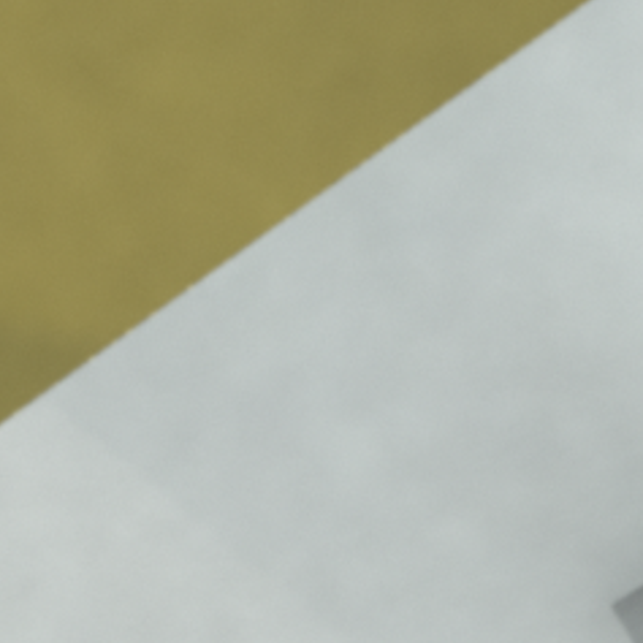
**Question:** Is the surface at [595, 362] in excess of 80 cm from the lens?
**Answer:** Yes

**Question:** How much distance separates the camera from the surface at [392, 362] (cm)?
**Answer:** Depth: 147.3 cm.

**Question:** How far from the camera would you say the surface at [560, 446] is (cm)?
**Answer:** The camera is 164.8 cm from the surface at [560, 446].

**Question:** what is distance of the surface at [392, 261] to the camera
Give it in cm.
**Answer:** It's about 137.8 cm away.

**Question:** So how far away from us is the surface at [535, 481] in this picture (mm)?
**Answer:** 1679 mm or so.

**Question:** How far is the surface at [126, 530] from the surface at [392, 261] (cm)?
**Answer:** About 48.9 cm, straight-line.

